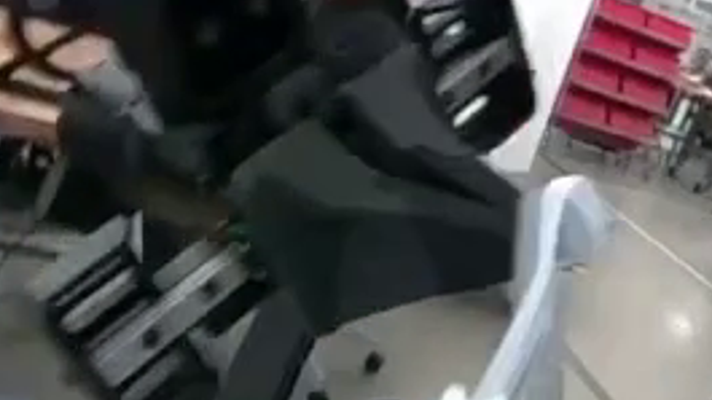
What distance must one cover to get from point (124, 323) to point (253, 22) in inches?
3.68

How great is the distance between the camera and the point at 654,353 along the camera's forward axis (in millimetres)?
3773

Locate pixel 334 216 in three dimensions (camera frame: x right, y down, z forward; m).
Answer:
(-0.005, 0.005, 0.235)

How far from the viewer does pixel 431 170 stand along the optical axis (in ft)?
0.774

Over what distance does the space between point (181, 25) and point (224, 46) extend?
0.053 ft

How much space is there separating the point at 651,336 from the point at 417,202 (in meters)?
4.091

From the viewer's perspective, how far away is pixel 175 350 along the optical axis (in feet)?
0.834

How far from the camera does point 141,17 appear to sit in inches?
9.93

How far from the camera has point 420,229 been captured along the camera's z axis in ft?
0.737

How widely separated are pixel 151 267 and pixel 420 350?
2.917 metres

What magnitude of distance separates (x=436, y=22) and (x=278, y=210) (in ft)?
0.310

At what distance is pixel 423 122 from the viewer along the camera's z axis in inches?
9.94

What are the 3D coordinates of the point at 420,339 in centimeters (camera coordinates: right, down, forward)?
(24.6, 52.1, 322.2)

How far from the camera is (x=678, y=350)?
3.904 meters

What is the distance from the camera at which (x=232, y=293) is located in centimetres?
26.1

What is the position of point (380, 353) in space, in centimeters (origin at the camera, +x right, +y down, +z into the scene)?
(8.9, 52.7, 298.9)

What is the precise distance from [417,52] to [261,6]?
0.173 ft

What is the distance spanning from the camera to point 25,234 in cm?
297.6
